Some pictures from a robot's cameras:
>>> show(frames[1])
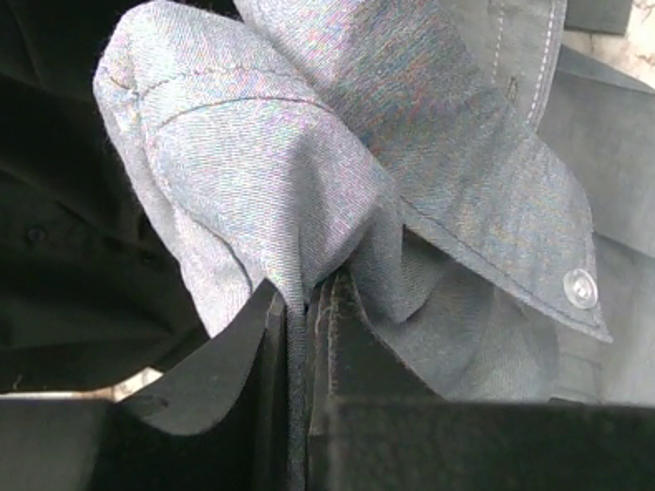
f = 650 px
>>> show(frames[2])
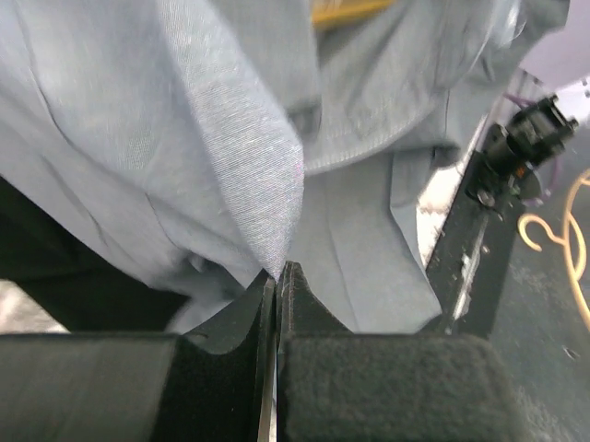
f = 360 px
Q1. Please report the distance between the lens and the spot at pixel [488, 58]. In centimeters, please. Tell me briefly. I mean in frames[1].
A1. Somewhere near 23.2 cm.

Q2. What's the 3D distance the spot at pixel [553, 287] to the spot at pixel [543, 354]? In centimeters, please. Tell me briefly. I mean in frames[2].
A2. Estimated: 11.8 cm.

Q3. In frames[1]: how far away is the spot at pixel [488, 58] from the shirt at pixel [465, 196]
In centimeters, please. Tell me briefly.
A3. Looks like 9.5 cm.

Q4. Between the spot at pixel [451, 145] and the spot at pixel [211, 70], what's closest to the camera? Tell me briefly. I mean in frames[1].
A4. Pretty sure it's the spot at pixel [211, 70].

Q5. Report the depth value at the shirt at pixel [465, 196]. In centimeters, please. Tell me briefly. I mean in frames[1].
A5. Approximately 16.0 cm.

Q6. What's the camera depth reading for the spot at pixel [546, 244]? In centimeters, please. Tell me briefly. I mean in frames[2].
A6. Maybe 61.6 cm.

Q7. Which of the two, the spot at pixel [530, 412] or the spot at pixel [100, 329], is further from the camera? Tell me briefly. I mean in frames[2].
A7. The spot at pixel [530, 412] is further.

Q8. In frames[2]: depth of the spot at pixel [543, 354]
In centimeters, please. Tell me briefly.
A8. It's roughly 53.2 cm from the lens.

